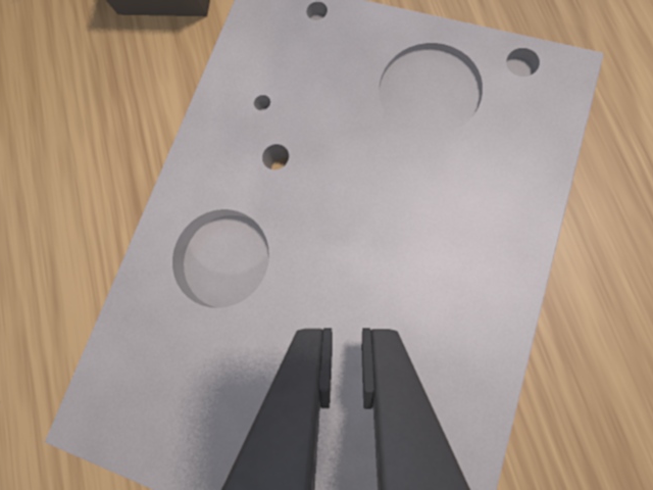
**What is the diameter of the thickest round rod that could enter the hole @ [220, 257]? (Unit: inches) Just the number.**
1.3

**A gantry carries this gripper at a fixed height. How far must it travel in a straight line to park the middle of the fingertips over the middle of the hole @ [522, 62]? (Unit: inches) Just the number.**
4.4

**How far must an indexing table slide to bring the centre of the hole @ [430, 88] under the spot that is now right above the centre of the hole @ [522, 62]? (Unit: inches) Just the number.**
1.3

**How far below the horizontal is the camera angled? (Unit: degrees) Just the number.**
77

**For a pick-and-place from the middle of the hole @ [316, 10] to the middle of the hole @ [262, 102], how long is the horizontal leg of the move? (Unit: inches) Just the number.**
1.7

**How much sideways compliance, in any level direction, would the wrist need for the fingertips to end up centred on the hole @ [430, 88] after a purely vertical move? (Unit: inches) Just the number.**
3.5

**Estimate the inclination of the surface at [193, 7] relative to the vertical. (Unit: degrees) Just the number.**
0

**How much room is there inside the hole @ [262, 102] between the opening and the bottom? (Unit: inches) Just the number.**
0.3

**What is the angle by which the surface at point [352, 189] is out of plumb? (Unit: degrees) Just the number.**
90

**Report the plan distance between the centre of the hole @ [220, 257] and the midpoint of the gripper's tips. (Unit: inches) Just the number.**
2.0

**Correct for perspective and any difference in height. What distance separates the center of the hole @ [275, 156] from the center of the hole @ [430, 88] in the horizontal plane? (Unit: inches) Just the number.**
2.4

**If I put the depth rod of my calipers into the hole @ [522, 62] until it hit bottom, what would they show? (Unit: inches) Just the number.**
0.2

